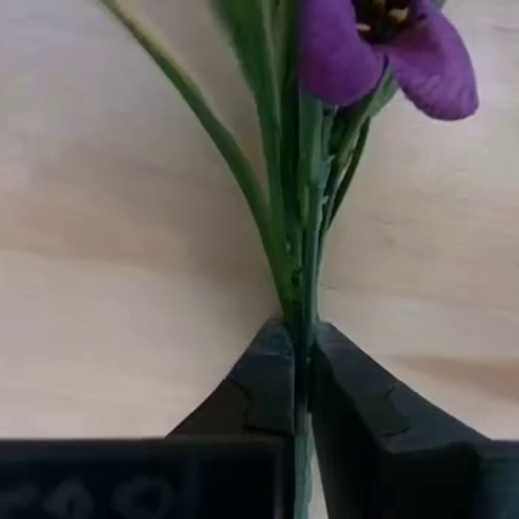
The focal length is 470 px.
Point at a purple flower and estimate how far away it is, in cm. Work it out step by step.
Position in the image: (364, 36)
Edge pixels: (299, 59), (469, 59)
Apparent size = 469 - 299 = 170 px
True size ≈ 2.9 cm
Distance from the camera = focal length * true size / apparent size = 470 * 2.9 / 170 = 8.0 cm
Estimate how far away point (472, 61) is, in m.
0.077
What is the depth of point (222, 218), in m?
0.089
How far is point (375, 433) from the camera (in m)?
0.059
